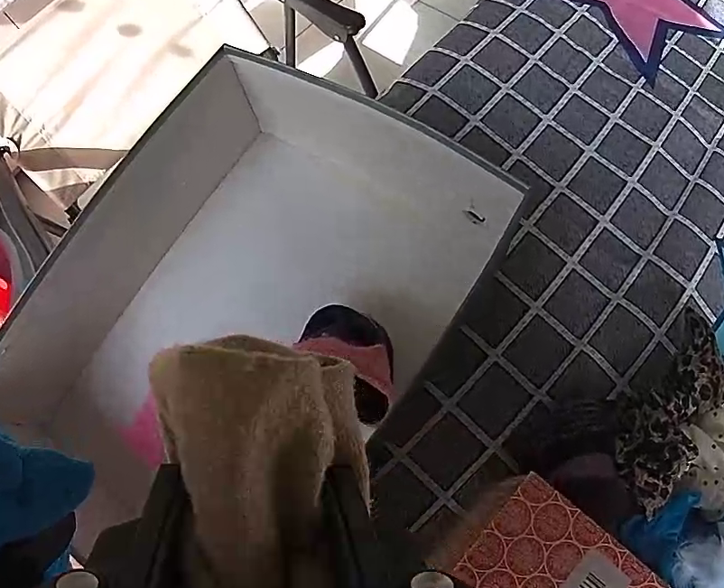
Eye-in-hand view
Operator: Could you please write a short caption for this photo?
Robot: A gripper holds a tan fabric item over a pale open box.
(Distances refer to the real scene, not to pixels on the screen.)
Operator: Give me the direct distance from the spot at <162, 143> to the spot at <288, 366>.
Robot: 25.2 centimeters
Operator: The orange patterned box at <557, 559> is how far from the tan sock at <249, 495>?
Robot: 12.6 centimeters
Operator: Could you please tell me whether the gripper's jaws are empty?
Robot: No, they are holding a piece of tan fabric.
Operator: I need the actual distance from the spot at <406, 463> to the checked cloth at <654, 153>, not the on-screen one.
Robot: 29.6 centimeters
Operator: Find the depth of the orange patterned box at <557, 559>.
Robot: 16.9 centimeters
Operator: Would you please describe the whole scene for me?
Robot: A gripper is holding a piece of tan fabric above an open, pale-lined box that has a few dark and pink items inside. The box rests on a dark grey surface with a light grid pattern, with assorted fabrics and an orange patterned box nearby. Sunlight falls on the tiled floor in the background.
